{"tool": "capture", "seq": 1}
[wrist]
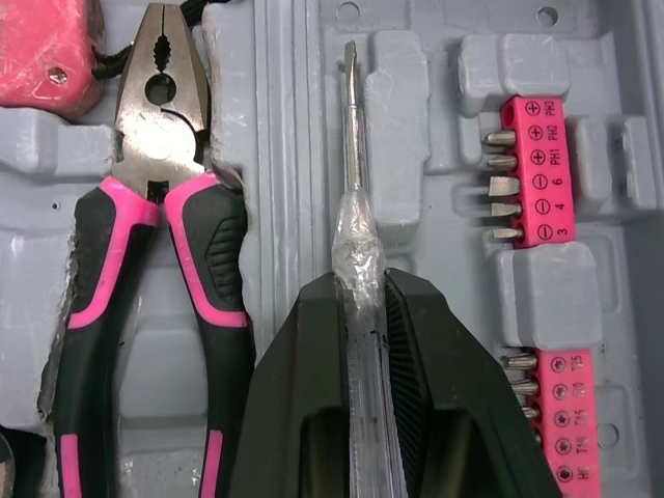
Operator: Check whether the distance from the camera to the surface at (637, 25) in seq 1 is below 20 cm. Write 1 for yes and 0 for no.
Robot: 1
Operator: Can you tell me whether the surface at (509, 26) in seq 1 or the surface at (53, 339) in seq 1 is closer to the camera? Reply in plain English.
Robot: Pretty sure it's the surface at (53, 339) in seq 1.
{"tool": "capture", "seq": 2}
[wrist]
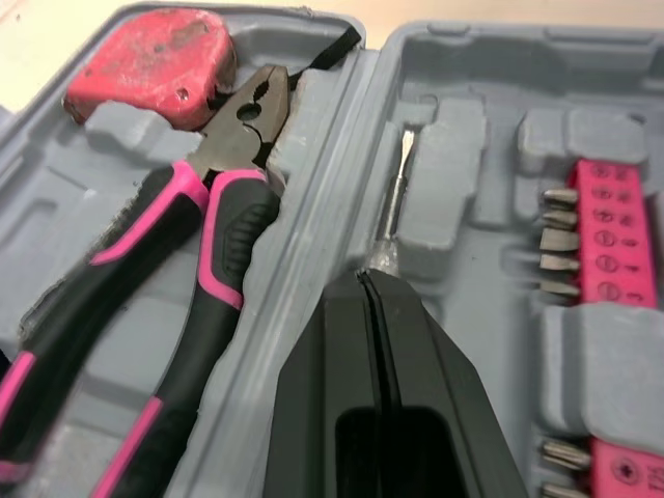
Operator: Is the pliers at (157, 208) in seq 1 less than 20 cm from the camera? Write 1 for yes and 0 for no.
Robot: 1
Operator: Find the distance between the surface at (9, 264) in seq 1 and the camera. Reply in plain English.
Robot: I'd estimate 11.8 cm.
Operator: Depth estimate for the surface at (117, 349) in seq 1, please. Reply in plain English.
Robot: Its depth is about 12.0 cm.
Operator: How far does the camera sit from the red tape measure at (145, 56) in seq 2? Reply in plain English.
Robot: About 16.5 cm.
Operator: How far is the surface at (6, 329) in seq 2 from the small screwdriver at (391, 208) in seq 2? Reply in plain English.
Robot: I'd say 11.7 cm.
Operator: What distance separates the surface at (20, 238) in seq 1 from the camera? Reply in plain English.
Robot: Looks like 11.7 cm.
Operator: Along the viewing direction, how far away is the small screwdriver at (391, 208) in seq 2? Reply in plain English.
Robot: 12.4 cm from the camera.
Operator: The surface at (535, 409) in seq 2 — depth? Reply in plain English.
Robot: The camera is 9.2 cm from the surface at (535, 409) in seq 2.
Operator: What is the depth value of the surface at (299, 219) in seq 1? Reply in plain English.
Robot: I'd say 12.0 cm.
